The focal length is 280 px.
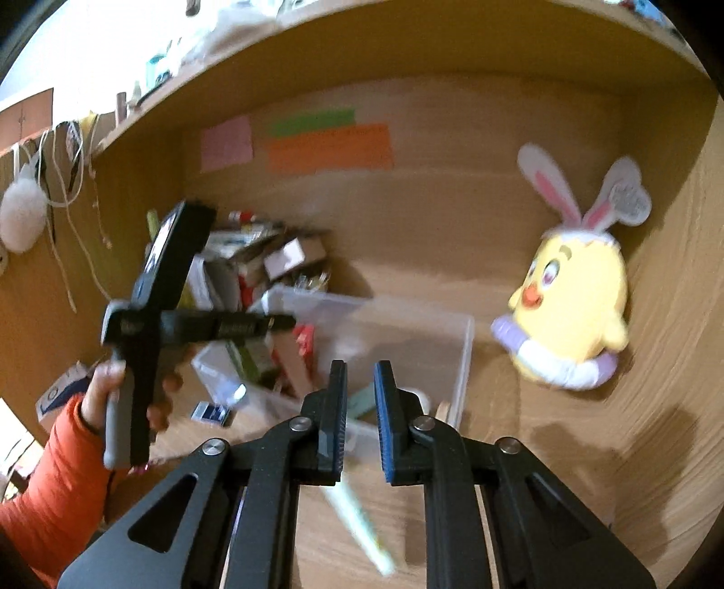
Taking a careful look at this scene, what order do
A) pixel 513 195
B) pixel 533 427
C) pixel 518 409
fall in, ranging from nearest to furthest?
pixel 533 427
pixel 518 409
pixel 513 195

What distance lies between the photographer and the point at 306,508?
0.19 meters

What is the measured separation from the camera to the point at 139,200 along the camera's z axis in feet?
1.35

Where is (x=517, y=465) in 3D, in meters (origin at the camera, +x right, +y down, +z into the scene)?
(0.043, 0.044, 0.056)

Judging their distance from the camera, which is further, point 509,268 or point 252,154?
point 252,154

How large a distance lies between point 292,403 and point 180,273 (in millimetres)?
130

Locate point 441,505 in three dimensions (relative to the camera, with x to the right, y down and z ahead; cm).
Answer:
(1.9, 4.6, 4.8)

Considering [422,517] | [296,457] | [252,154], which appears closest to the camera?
[296,457]

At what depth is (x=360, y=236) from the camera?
0.42 meters

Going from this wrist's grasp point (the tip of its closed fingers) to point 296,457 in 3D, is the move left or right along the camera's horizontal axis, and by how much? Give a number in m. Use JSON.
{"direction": "left", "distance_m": 0.018}

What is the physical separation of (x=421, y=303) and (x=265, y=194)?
325 mm

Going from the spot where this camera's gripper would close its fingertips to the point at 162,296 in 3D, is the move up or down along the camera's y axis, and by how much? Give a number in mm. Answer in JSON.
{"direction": "up", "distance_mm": 40}

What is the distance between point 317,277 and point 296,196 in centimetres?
14.0

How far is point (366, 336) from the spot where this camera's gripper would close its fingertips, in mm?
224

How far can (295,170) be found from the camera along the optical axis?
1.323ft

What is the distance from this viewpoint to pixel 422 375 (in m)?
0.32

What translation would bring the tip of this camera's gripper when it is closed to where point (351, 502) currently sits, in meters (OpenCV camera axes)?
(-0.006, 0.137, 0.067)

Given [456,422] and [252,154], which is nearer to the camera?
[456,422]

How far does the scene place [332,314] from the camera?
0.36 meters

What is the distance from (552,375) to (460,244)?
22.3cm

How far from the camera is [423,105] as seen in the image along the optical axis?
285 mm

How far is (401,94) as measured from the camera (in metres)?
0.29

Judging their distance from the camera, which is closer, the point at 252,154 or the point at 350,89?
the point at 350,89

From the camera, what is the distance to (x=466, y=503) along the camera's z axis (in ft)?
0.16

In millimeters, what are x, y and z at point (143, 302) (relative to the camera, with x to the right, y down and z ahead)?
(-139, 1, 143)

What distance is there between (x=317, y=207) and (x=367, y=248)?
104 millimetres

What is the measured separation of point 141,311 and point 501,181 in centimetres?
39.1
